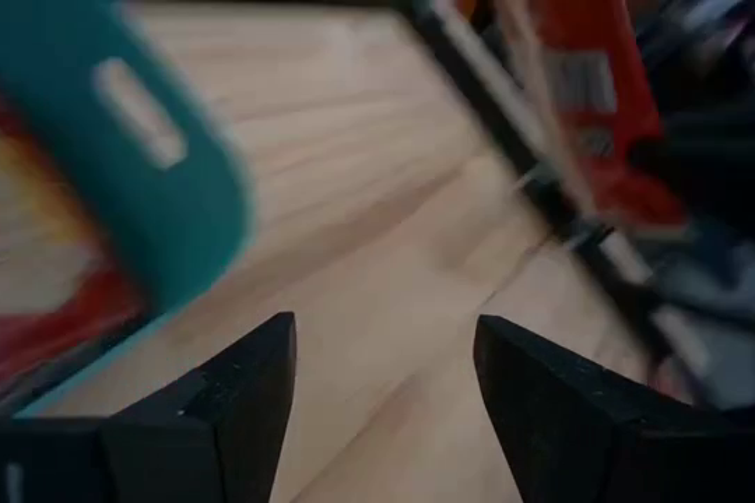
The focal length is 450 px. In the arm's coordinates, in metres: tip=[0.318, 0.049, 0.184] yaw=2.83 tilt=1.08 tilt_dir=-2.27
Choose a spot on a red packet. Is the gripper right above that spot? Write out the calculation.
Red packet: pixel (17, 291)
Spot straight below the gripper: (158, 459)
Offset right in the picture ≈ -0.086 m
Offset up in the picture ≈ 0.047 m
Picture right, in the arm's axes = (cos(yaw), sin(yaw)) = (cos(2.83), sin(2.83)) = (-0.952, 0.307)
Picture up, in the arm's axes = (-sin(yaw), cos(yaw)) = (-0.307, -0.952)
Move = offset right × picture right + offset up × picture up = -0.086 × (-0.952, 0.307) + 0.047 × (-0.307, -0.952) = (0.067, -0.071) m
Target = tip + move = (0.318, 0.049) + (0.067, -0.071) = (0.385, -0.022) m
Distance to move = √(0.067² + (-0.071)²) = 0.098 m
Lined up (within 0.02 m)? 0.098 ≥ 0.02, so no
